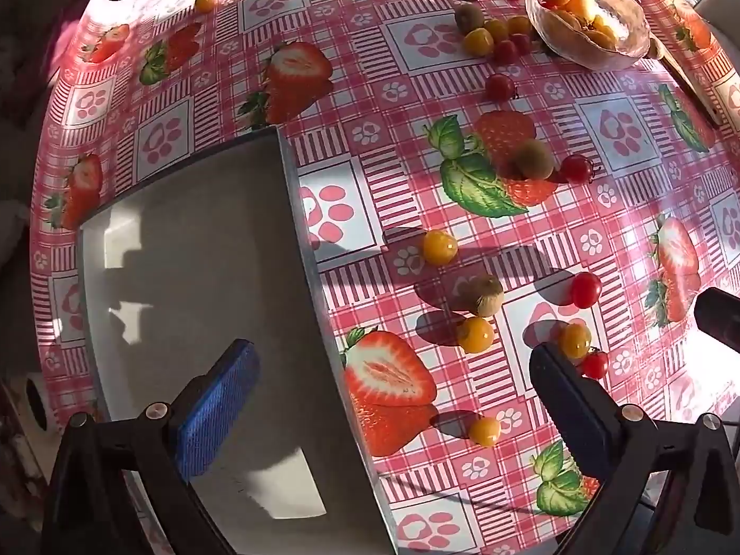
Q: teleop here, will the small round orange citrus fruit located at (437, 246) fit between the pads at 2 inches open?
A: Yes
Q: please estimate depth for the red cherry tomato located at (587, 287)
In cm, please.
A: Approx. 18 centimetres
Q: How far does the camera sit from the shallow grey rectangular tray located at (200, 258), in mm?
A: Approx. 208 millimetres
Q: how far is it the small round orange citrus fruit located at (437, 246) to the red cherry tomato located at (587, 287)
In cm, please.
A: Approx. 10 centimetres
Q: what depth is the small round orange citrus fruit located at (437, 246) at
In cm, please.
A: Approx. 19 centimetres
